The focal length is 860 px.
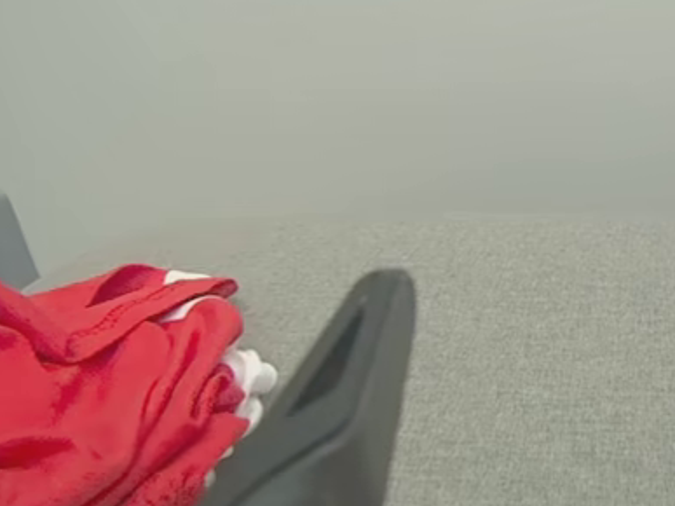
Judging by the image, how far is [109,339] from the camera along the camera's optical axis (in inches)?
14.35

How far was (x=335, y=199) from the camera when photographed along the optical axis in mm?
858

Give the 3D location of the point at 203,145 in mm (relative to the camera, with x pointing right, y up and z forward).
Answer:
(-120, 102, 884)

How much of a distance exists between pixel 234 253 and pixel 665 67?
398mm

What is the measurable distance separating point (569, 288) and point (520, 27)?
0.39 metres

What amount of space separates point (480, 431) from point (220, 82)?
0.61 m

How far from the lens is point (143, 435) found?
0.29 meters

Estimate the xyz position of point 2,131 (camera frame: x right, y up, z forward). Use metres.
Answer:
(-0.316, 0.120, 0.968)

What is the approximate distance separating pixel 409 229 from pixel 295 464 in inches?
15.84

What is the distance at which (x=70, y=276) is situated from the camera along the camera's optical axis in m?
0.52

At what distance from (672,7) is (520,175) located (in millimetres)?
204

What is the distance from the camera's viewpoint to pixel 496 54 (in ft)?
2.38

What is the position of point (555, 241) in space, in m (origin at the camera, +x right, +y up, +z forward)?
(0.109, 0.006, 0.429)

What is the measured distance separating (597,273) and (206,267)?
20.6cm

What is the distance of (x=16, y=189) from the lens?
99.8 cm

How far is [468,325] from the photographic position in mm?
364

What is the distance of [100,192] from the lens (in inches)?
37.77

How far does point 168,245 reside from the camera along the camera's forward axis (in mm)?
533
